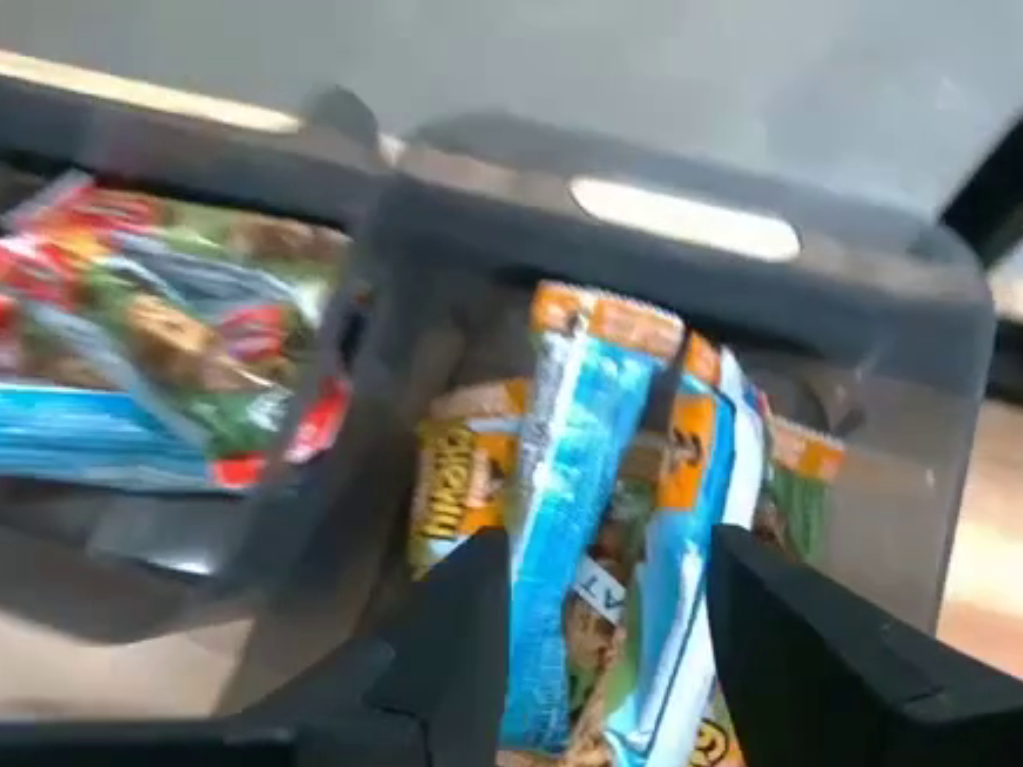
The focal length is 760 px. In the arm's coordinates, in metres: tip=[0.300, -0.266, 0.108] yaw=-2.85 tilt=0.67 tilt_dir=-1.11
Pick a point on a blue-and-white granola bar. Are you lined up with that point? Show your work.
Blue-and-white granola bar: at (599, 503)
Where the gripper would land if it went straight down: (618, 599)
Error right in the image: about -0.003 m
Error up in the image: about 0.022 m
Image right, in the arm's axes = (cos(yaw), sin(yaw)) = (cos(-2.85), sin(-2.85)) = (-0.958, -0.287)
Image up, in the arm's axes = (-sin(yaw), cos(yaw)) = (0.287, -0.958)
Move = error right * image right + error up * image up = -0.003 * (-0.958, -0.287) + 0.022 * (0.287, -0.958) = (0.009, -0.020) m
Target = tip + move = (0.300, -0.266) + (0.009, -0.020) = (0.309, -0.286) m
Length of the move = sqrt(0.009^2 + (-0.020)^2) = 0.022 m
Lined up (within 0.02 m)? 0.022 >= 0.02, so no
